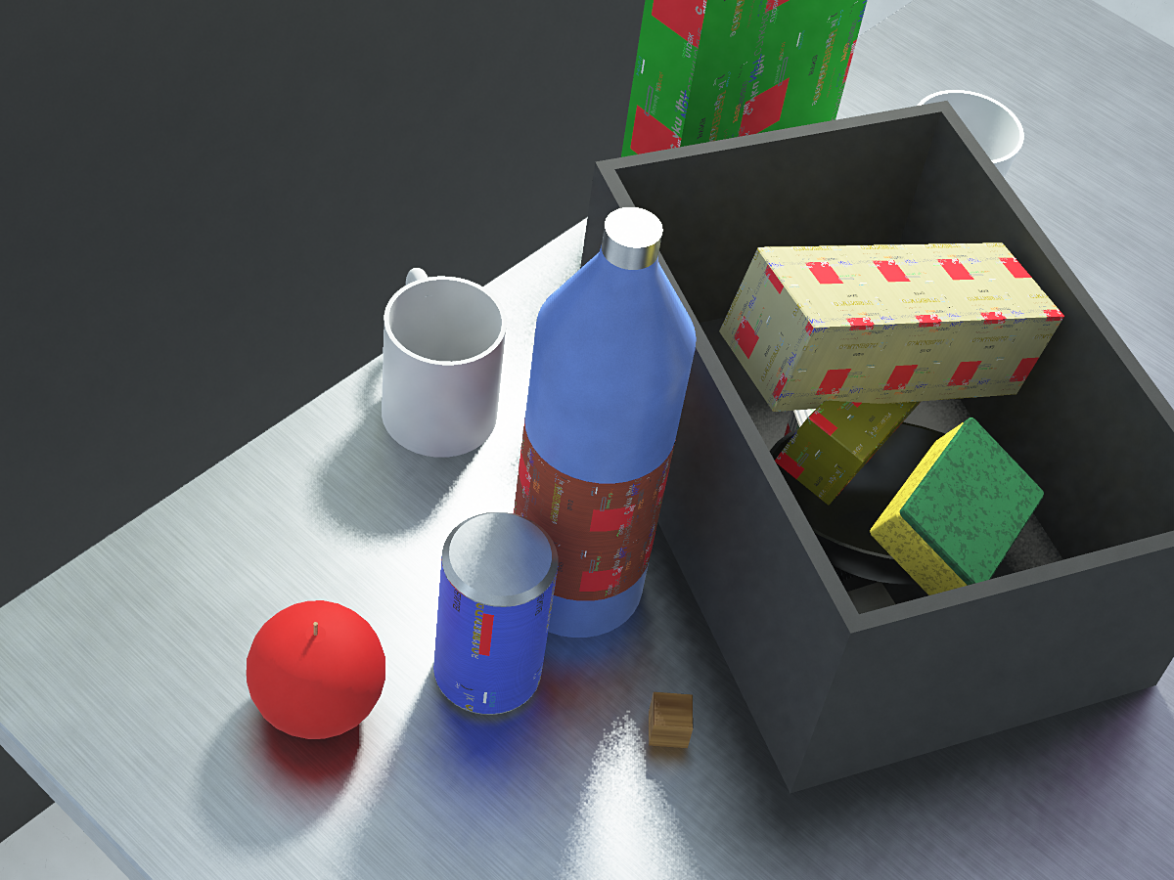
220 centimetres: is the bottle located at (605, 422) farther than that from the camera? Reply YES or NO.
NO
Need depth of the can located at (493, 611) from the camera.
around 102.6 centimetres
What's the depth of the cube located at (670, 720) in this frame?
around 109.6 centimetres
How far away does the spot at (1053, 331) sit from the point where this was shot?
around 116.4 centimetres
